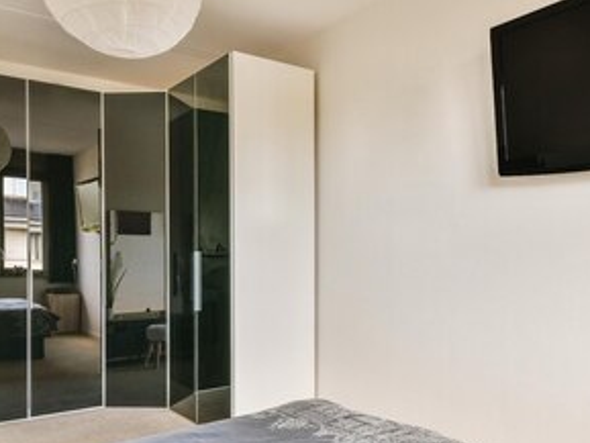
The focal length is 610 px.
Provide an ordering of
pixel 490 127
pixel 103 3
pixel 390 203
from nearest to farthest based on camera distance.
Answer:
pixel 103 3, pixel 490 127, pixel 390 203

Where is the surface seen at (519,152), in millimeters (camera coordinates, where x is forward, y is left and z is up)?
(2542, -960, 292)

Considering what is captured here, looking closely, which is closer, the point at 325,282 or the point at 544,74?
the point at 544,74

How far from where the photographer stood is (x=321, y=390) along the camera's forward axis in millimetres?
3975

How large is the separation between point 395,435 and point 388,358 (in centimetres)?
163

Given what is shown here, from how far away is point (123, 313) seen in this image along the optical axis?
465 cm

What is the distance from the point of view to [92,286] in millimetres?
4637

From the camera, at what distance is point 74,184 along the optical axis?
4.62m

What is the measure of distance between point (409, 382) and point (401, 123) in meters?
1.43

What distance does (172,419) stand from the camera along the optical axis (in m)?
4.33

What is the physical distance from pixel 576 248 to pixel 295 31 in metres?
2.44

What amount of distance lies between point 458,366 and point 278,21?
239cm

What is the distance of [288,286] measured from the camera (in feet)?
13.0

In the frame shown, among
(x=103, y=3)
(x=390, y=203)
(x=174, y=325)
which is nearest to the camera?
(x=103, y=3)

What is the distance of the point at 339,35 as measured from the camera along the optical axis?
3.92 metres

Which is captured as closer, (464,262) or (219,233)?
(464,262)

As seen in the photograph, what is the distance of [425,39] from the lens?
3.24m

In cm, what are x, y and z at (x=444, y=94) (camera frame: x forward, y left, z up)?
(311, -77, 64)

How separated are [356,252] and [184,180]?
1479 mm

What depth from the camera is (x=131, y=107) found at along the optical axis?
15.6 ft

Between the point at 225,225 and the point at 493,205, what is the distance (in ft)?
5.76

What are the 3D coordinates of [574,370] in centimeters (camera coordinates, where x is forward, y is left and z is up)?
(240, -116, -62)

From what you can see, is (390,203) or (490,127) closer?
(490,127)
